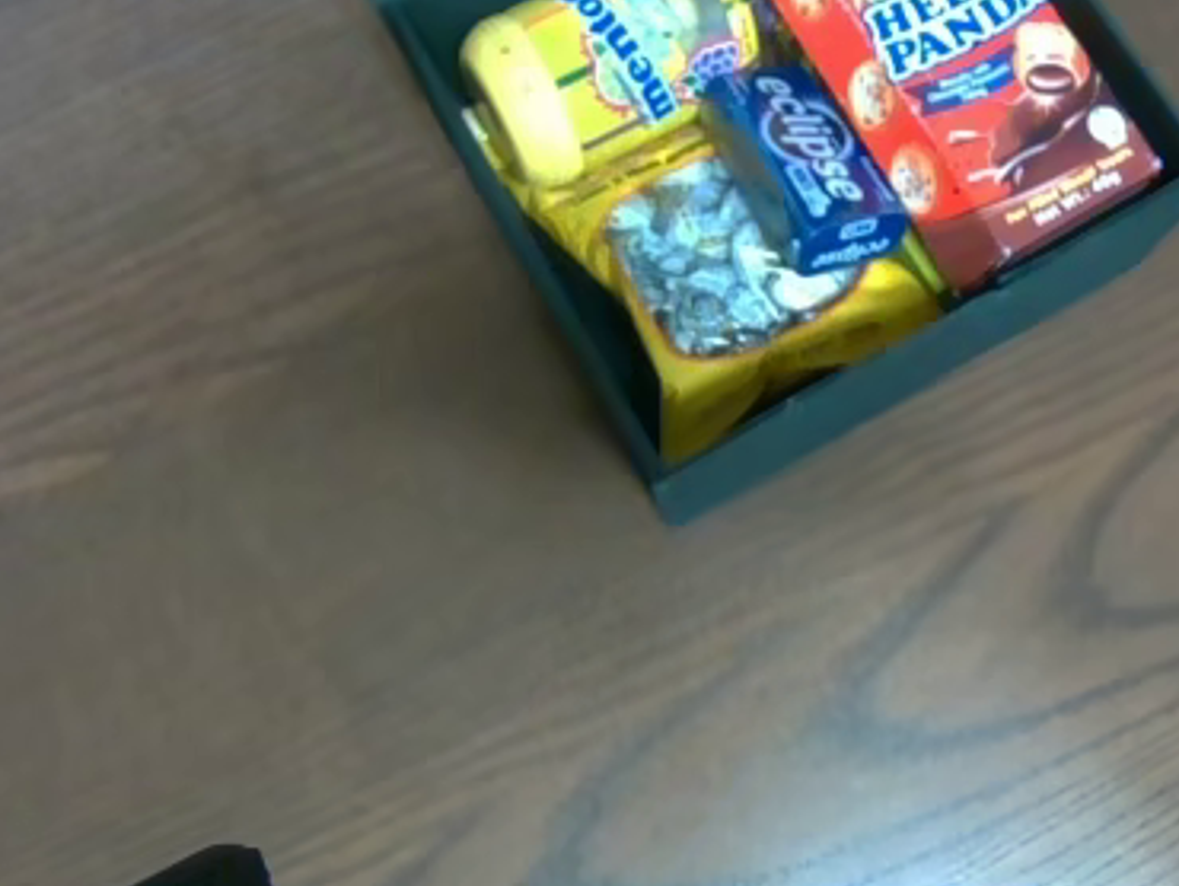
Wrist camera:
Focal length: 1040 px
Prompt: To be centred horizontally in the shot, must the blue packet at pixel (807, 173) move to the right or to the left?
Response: left

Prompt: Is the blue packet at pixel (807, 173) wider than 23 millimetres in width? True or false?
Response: true

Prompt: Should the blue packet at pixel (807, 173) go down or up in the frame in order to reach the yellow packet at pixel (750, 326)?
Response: down

